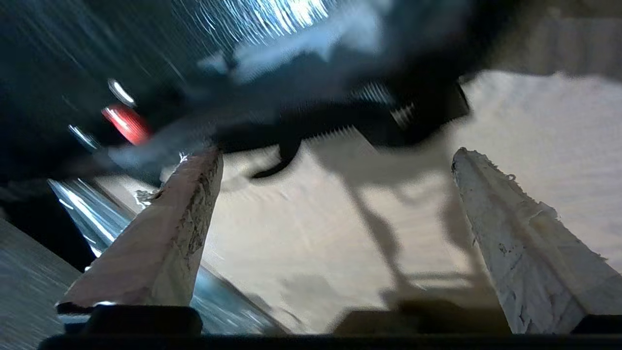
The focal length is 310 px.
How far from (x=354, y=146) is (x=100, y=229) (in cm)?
48.7

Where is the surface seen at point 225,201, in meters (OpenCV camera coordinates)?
(-0.109, 0.031, 0.390)

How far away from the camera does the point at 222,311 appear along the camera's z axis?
65.0 centimetres

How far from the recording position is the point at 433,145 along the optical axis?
24.0 centimetres

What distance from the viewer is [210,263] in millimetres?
526

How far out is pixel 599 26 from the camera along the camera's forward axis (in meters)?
0.17

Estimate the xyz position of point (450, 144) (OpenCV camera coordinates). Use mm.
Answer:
(104, -24, 235)

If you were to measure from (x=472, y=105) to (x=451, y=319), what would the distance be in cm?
29.3

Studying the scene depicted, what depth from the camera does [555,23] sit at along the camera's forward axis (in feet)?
0.56

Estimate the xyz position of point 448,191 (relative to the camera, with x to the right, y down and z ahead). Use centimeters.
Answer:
(11.5, 1.3, 26.3)

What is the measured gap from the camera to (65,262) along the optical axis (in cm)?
52.3

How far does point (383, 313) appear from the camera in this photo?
42.7 centimetres

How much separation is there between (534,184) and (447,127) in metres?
0.08

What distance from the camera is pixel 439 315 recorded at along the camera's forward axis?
388mm

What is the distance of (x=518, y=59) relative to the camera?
0.19m
